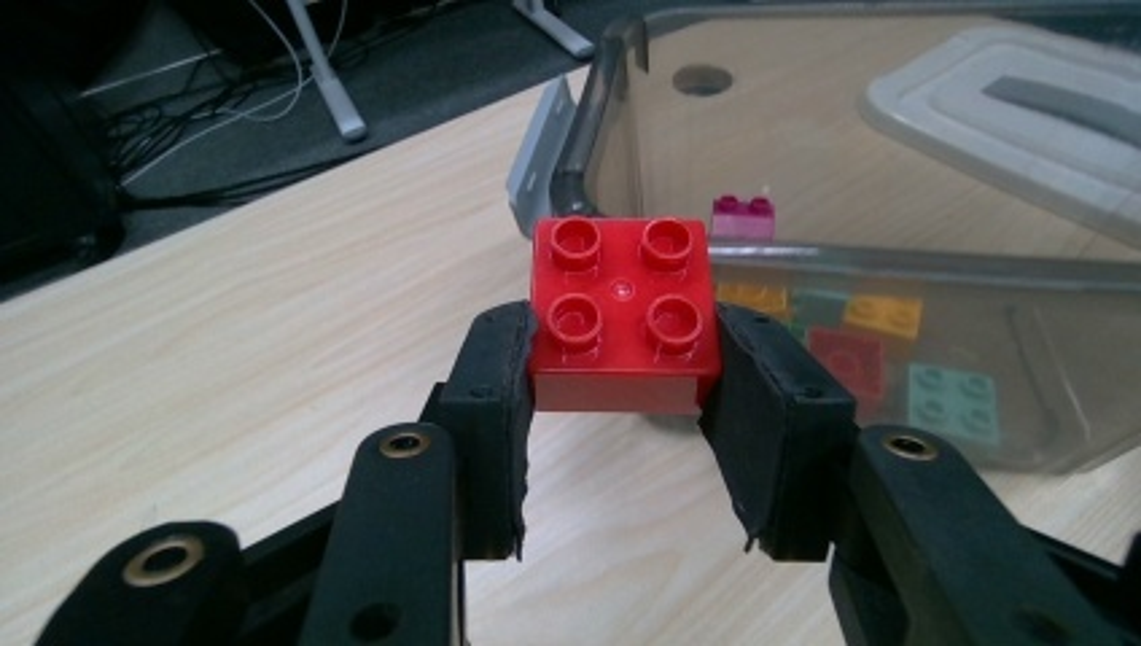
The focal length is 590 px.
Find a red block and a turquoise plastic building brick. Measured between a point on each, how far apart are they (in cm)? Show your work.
Red block: at (622, 348), depth: about 9.8 cm
Turquoise plastic building brick: at (953, 397), depth: about 20.0 cm
Difference across the image: about 12.5 cm
Depth difference = 20.0 - 9.8 = 10.2 cm
Total distance = sqrt(difference across the image^2 + depth difference^2) = sqrt(12.5^2 + 10.2^2) = 16.1 cm
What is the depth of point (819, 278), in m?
0.152
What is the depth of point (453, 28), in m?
2.047
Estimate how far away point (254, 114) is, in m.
1.785
